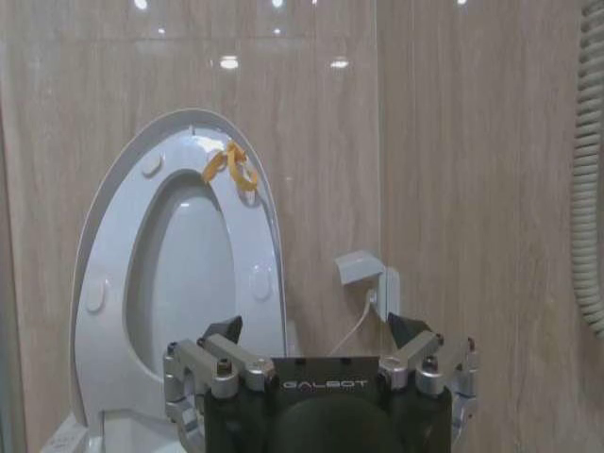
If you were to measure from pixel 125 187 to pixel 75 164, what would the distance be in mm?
418

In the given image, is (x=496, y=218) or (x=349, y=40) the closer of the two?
(x=496, y=218)

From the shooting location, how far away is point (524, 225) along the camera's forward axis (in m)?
0.37

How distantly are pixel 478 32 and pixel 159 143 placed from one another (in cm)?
59.0

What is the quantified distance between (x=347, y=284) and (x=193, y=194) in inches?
19.49

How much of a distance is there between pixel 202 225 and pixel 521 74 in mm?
562

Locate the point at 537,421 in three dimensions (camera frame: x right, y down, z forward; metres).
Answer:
(0.274, 0.169, 0.355)

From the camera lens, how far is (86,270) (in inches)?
21.87

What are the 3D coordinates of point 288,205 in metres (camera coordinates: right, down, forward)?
(-0.049, -0.057, 0.906)

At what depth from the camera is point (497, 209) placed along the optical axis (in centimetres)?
41.5

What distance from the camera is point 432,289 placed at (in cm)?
60.5

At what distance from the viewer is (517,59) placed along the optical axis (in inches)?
14.82

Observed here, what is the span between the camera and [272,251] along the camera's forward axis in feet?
1.87

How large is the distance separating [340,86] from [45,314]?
3.258 ft

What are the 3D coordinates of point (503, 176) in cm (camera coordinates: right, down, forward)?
(26.6, -5.4, 40.4)

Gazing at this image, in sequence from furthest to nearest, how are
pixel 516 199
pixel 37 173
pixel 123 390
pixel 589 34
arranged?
pixel 37 173, pixel 123 390, pixel 516 199, pixel 589 34

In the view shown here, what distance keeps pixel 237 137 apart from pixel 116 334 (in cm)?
35.3

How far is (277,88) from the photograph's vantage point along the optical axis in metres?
0.89

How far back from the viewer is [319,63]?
2.918ft

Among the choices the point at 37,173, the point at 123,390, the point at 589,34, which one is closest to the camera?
the point at 589,34

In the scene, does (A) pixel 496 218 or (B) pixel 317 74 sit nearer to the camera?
(A) pixel 496 218

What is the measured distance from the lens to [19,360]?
34.49 inches
